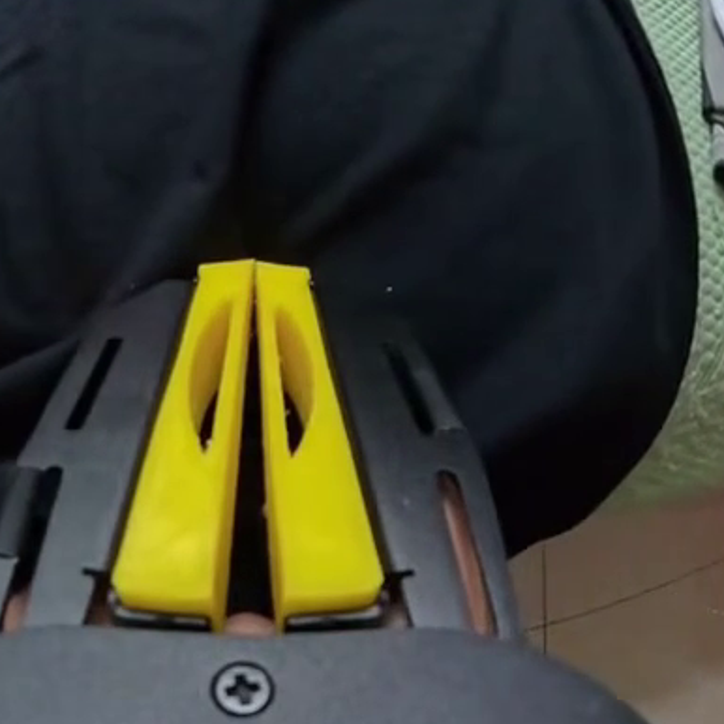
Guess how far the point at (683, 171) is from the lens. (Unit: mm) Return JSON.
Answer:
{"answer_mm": 165}
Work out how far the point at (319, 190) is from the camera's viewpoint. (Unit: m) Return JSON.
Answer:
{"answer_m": 0.149}
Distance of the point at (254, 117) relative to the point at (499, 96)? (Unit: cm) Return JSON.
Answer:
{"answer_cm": 8.4}
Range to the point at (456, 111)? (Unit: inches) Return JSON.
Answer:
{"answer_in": 6.2}
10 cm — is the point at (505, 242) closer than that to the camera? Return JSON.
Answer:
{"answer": false}
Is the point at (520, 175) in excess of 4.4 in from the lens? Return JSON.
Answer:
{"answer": true}
